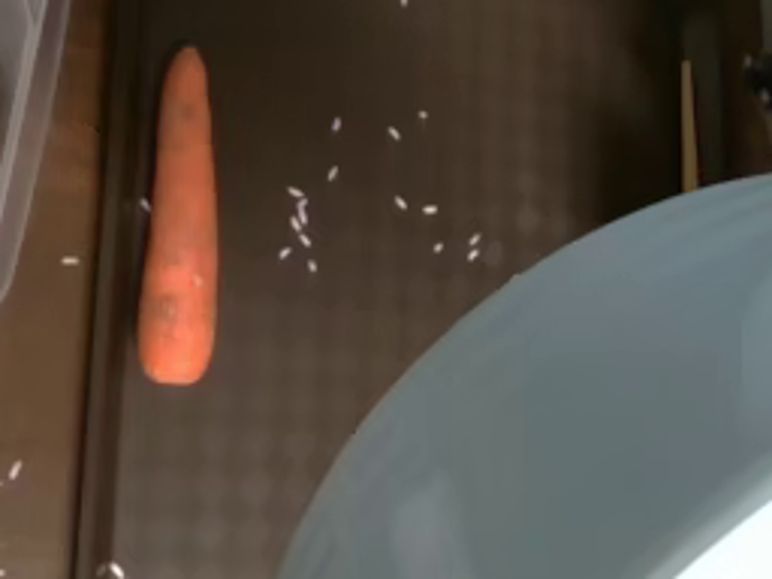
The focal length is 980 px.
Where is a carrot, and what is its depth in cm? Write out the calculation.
Position in the image: (182, 254)
Edges: (177, 58), (177, 384)
Apparent size = 384 − 58 = 326 px
Real size ≈ 13.2 cm
Distance = focal length × real size / apparent size = 980 × 13.2 / 326 = 39.7 cm
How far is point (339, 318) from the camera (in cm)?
40.9
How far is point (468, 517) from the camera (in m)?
0.07
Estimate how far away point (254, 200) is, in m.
0.41
